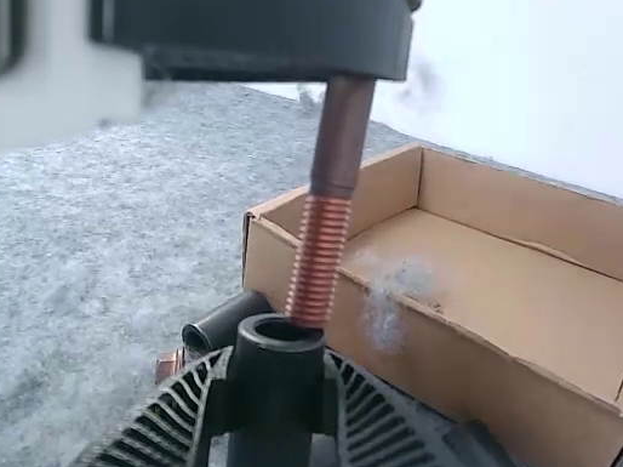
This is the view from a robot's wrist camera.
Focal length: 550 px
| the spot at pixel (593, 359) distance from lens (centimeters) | 22.6 |
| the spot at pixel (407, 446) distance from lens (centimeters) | 8.8 |
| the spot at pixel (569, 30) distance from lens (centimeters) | 38.0 |
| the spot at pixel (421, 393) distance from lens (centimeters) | 20.1 |
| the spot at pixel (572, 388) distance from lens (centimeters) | 16.0 |
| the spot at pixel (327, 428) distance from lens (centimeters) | 10.7 |
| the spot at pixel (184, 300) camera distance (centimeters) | 24.6 |
